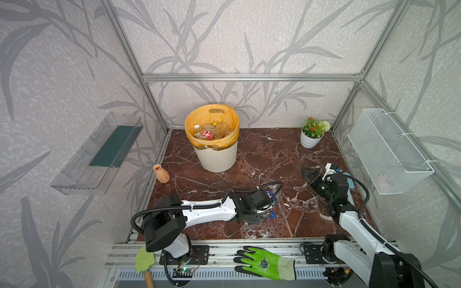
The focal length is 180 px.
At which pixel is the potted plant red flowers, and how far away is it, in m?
(313, 130), 1.016 m
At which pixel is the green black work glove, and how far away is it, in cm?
(258, 262), 71.5 cm
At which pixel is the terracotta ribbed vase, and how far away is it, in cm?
(161, 174), 90.6 cm
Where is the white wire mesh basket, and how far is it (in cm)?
(399, 169), 61.7 cm
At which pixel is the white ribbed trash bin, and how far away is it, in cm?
(216, 160), 90.5 cm
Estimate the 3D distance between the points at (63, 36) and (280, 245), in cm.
111.0
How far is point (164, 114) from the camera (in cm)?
116.8
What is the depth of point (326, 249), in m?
0.672
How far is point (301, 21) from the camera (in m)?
0.784
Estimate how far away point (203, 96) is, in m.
1.074
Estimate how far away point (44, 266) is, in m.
0.508
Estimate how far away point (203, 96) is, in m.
1.073
